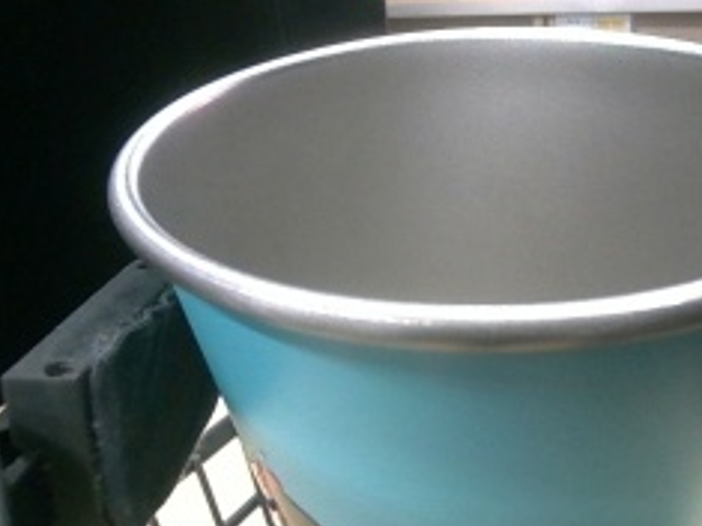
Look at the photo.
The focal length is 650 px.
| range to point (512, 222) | 13.7 centimetres. |
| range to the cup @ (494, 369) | 5.0 centimetres. |
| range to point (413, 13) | 170.5 centimetres. |
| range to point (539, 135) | 12.6 centimetres. |
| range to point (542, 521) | 6.1 centimetres. |
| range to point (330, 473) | 6.6 centimetres. |
